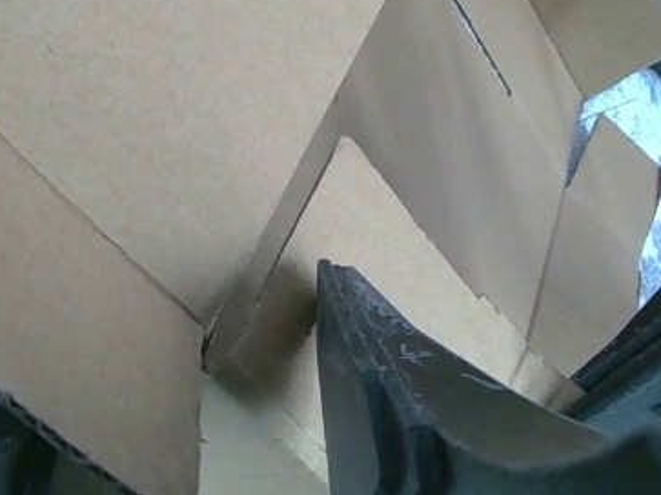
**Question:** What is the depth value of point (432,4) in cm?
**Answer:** Roughly 32.1 centimeters.

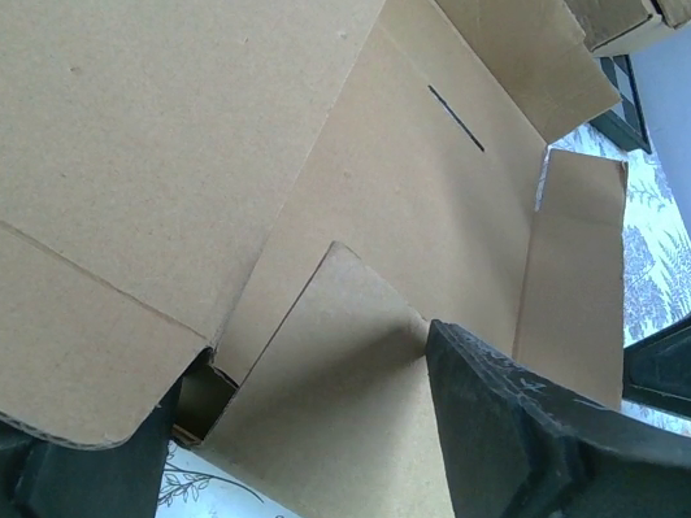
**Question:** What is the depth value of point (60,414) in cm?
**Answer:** Roughly 7.7 centimeters.

